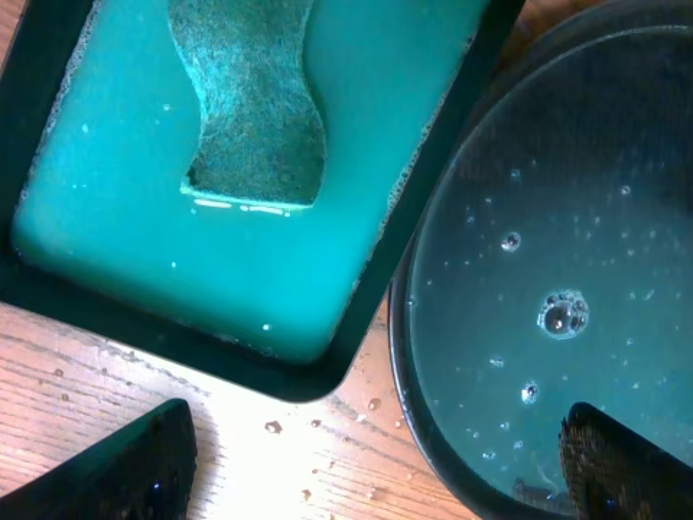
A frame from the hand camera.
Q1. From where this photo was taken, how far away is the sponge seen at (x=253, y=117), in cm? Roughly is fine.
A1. 22 centimetres

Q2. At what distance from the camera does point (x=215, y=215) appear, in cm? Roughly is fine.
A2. 25 centimetres

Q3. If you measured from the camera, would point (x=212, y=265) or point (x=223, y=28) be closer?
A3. point (x=223, y=28)

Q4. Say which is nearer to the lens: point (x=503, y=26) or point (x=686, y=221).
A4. point (x=503, y=26)

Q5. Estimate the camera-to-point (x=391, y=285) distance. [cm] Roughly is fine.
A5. 27 centimetres

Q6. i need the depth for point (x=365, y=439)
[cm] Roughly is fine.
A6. 30 centimetres

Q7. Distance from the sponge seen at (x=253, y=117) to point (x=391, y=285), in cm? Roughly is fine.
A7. 12 centimetres

